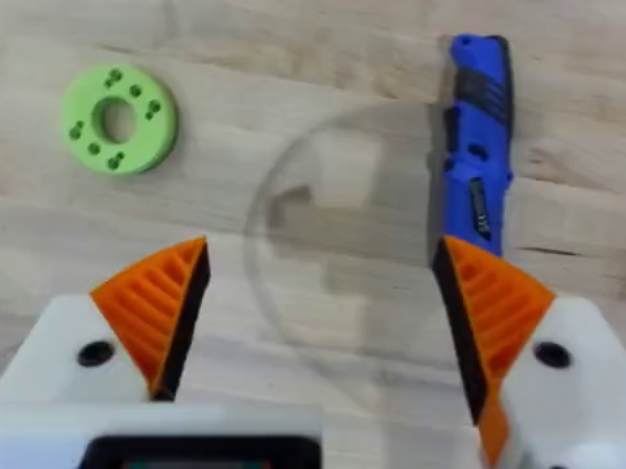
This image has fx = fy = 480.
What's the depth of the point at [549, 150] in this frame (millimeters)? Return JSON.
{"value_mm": 403}
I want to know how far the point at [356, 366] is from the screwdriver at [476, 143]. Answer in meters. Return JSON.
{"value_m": 0.220}
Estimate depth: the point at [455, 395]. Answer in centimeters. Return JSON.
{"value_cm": 43.9}
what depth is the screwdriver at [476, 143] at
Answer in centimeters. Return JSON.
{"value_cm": 36.4}
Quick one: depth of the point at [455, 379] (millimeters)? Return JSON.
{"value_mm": 437}
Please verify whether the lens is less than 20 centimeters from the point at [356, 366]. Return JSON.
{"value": false}
